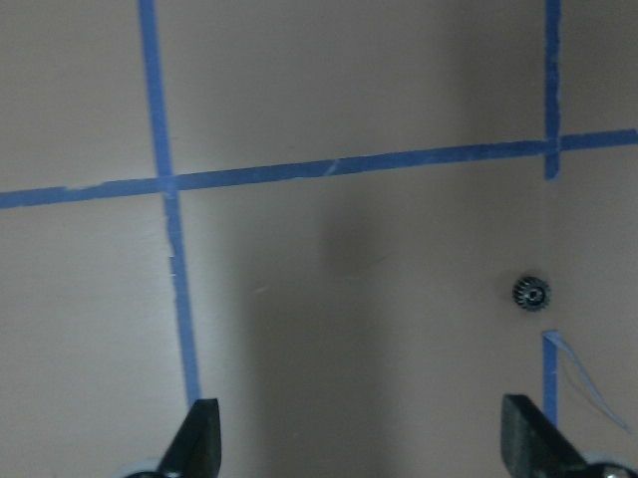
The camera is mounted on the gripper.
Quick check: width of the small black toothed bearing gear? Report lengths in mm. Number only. 25
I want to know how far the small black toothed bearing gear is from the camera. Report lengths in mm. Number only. 303
